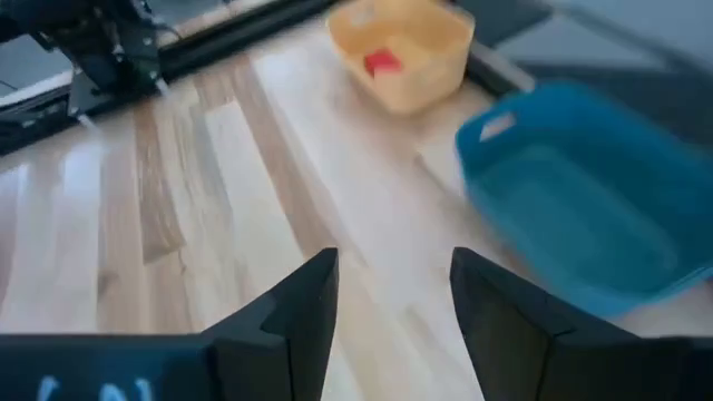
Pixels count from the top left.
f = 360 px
Is the orange bin near (421, 28) beyond where the jaws end up after a 24 cm advance along their pointing direction? Reply YES or NO.
YES
left or right for the orange bin near (421, 28)
Answer in a sentence.
Measured against the claw, the orange bin near (421, 28) lies right.
remaining fingertip advance to the blue bin near (591, 187)? Answer in a sentence.
Projected onto the approach axis, the distance from the fingertips to the blue bin near (591, 187) comes to 16.3 cm.
In the left-right direction, how far is the blue bin near (591, 187) from the fingers? Answer in a sentence.
The left-right offset of the blue bin near (591, 187) with respect to the end effector is 16.2 cm to the right.
